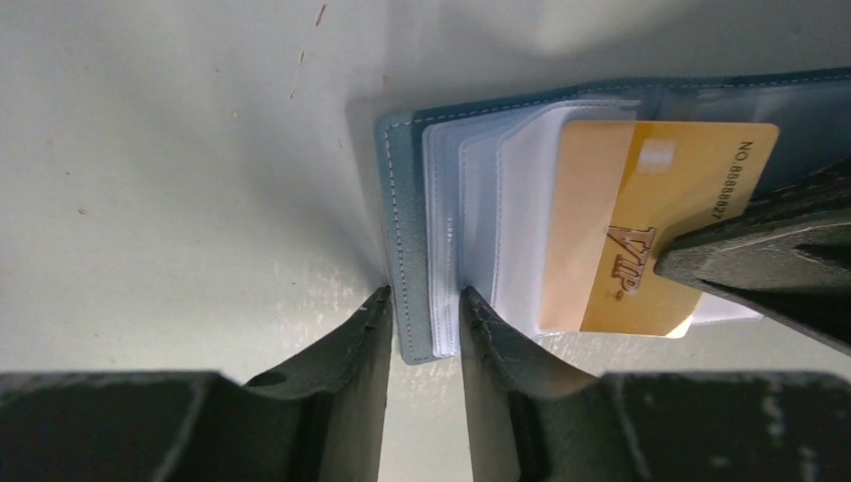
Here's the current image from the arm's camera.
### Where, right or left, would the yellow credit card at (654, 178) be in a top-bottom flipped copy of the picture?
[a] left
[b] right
[b]

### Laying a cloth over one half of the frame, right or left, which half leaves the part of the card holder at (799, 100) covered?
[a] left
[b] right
[b]

